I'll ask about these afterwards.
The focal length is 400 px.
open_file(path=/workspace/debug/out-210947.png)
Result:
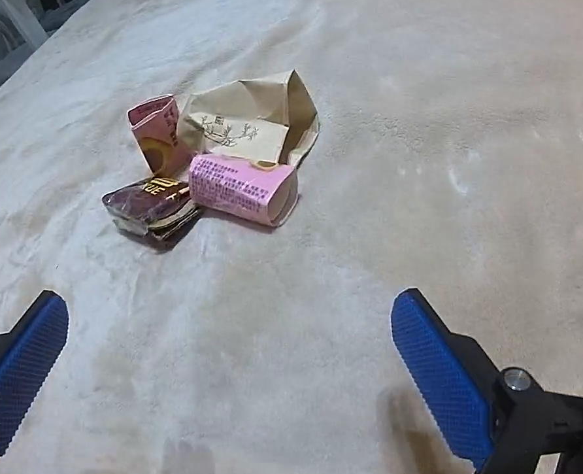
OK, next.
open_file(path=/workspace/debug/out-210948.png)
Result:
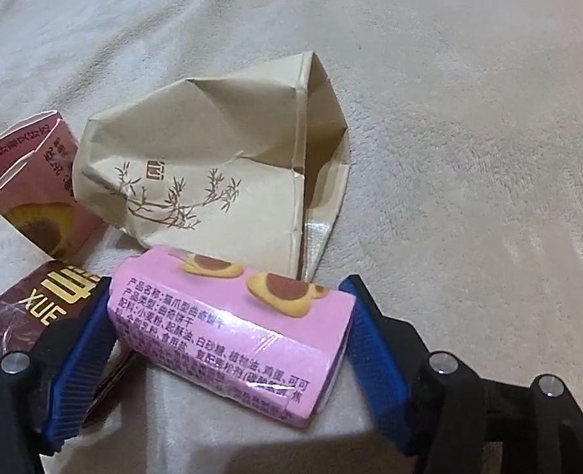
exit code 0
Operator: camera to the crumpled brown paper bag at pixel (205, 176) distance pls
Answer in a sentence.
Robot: The crumpled brown paper bag at pixel (205, 176) has a depth from the camera of 12.7 cm.
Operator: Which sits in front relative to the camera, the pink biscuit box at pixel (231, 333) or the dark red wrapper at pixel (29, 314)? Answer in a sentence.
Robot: Between the pink biscuit box at pixel (231, 333) and the dark red wrapper at pixel (29, 314), the lens is nearest to the pink biscuit box.
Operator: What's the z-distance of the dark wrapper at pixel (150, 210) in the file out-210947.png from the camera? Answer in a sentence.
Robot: The estimated depth of the dark wrapper at pixel (150, 210) in the file out-210947.png from the camera is 24.5 cm.
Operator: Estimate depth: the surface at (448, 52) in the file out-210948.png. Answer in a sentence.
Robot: Relative to the camera, the surface at (448, 52) in the file out-210948.png sits at a depth of 16.7 cm.
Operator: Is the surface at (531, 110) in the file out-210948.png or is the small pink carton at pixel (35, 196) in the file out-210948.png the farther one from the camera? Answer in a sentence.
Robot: Seen from the camera, of the surface at (531, 110) in the file out-210948.png and the small pink carton at pixel (35, 196) in the file out-210948.png the further one is the surface at (531, 110) in the file out-210948.png.
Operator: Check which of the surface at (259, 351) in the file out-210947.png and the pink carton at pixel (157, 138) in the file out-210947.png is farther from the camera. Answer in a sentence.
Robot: Comparing how far the surface at (259, 351) in the file out-210947.png and the pink carton at pixel (157, 138) in the file out-210947.png are from the camera, the farther is the pink carton at pixel (157, 138) in the file out-210947.png.
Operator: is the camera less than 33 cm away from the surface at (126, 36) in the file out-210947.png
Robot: No.
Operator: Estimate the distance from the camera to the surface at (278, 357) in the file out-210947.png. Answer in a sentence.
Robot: From where the picture was taken, the surface at (278, 357) in the file out-210947.png is about 19.3 cm away.
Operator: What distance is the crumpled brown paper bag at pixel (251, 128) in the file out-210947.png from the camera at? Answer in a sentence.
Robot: The distance from the camera to the crumpled brown paper bag at pixel (251, 128) in the file out-210947.png comes out to 26.8 cm.
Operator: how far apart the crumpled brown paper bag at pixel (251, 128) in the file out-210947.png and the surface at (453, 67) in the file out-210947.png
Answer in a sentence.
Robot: Taking depth into account, the crumpled brown paper bag at pixel (251, 128) in the file out-210947.png and the surface at (453, 67) in the file out-210947.png are 17.5 cm apart.
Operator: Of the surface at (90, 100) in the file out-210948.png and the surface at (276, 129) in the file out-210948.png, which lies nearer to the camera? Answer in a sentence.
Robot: From the camera's viewpoint, the closer of the surface at (90, 100) in the file out-210948.png and the surface at (276, 129) in the file out-210948.png is the surface at (276, 129) in the file out-210948.png.
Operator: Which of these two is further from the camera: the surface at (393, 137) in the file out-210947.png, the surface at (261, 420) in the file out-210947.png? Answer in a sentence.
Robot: In terms of distance to the camera, between the surface at (393, 137) in the file out-210947.png and the surface at (261, 420) in the file out-210947.png the larger belongs to the surface at (393, 137) in the file out-210947.png.
